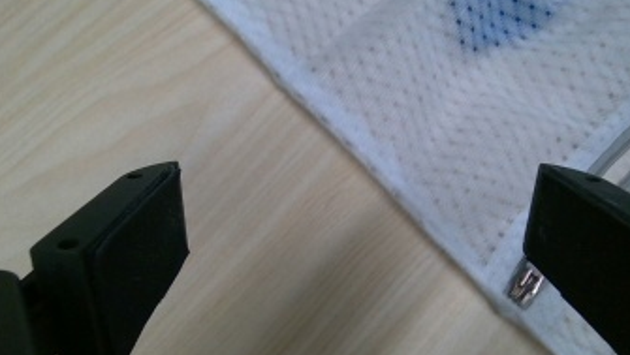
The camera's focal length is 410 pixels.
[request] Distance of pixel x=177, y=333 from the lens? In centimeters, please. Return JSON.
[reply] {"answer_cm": 13.3}
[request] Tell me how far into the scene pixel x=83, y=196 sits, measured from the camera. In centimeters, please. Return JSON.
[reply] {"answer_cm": 14.3}
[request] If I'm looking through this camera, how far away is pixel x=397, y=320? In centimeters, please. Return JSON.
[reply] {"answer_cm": 13.8}
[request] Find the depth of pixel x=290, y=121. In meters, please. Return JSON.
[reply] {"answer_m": 0.153}
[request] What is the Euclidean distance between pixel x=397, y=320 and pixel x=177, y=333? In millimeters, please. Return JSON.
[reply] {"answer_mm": 73}
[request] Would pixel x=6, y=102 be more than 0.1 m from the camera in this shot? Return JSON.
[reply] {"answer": true}
